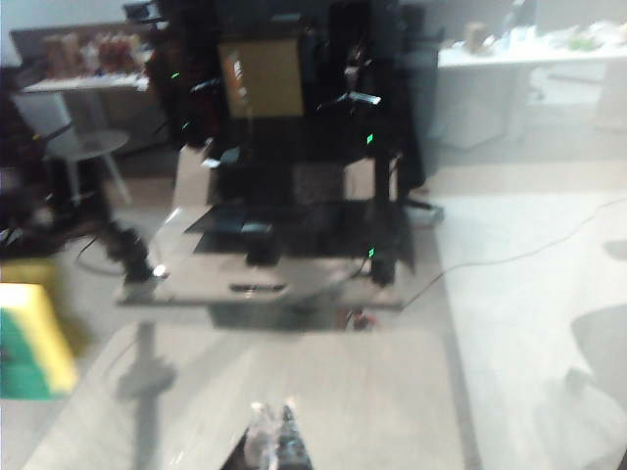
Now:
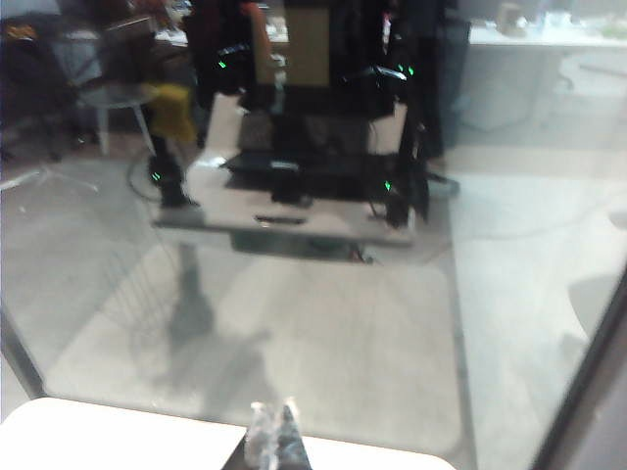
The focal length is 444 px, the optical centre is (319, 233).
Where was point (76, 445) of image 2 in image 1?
out of view
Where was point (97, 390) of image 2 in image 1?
out of view
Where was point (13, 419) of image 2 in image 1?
out of view
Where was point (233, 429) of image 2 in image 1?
out of view
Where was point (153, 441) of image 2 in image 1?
out of view
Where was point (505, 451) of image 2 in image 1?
out of view
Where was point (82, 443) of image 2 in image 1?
out of view
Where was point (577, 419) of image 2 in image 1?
out of view
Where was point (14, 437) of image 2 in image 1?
out of view
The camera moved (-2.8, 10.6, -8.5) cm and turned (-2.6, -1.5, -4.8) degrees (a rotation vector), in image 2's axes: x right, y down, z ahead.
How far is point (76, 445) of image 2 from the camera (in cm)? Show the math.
Same point in image 1: out of view, so can't triangulate
Estimated depth ≈ 69.2 cm
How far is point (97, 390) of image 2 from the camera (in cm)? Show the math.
Same point in image 1: out of view, so can't triangulate
Estimated depth ≈ 76.3 cm
